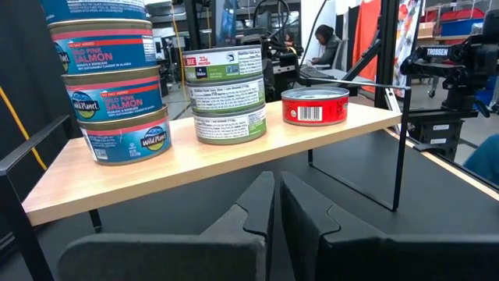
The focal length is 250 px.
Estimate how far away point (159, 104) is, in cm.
25.7
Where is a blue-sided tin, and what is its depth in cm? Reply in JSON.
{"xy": [59, 12], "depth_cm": 19.5}
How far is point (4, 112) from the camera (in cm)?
142.2
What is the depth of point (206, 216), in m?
0.40
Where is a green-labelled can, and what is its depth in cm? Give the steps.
Position in the image: (231, 128)
Edge pixels: (196, 131), (265, 122)
Size in the image = sqrt((265 - 196)^2 + (131 - 122)^2) = 70 px
Real size: about 7.9 cm
Depth = focal length * real size / size in the image = 250 * 7.9 / 70 = 28.2 cm
